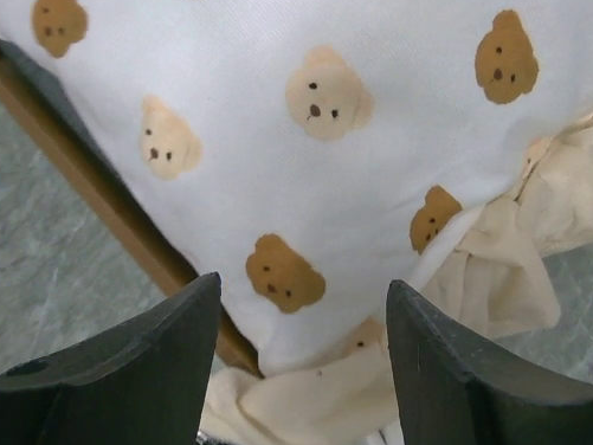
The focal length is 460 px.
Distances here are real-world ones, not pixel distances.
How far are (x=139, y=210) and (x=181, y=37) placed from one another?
0.394 feet

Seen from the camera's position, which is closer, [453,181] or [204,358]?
[204,358]

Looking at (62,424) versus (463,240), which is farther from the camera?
(463,240)

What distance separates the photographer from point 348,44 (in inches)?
7.44

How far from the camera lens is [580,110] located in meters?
0.24

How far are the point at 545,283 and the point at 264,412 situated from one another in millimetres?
157

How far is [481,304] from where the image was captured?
244 millimetres

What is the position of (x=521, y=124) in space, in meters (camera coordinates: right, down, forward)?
(0.112, -0.049, 0.226)

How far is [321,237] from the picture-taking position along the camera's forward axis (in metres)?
0.21

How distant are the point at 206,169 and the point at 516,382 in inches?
6.38

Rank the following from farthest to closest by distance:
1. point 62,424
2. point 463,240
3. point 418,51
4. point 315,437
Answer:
1. point 463,240
2. point 315,437
3. point 418,51
4. point 62,424

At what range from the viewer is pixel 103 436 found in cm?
7.2

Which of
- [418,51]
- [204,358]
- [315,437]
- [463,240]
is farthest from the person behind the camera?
[463,240]

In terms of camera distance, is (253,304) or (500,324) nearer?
(253,304)

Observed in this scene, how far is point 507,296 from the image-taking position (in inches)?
9.64

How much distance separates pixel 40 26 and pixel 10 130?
0.22 meters

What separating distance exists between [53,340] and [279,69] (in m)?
0.31

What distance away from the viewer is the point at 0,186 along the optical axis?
40.8cm

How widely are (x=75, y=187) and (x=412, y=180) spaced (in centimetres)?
19.1

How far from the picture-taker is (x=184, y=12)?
0.20m

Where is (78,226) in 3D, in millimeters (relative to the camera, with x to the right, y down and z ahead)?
(-180, 4, 391)

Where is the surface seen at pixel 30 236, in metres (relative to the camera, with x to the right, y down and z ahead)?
(-0.222, 0.012, 0.396)

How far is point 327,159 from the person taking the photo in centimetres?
20.1
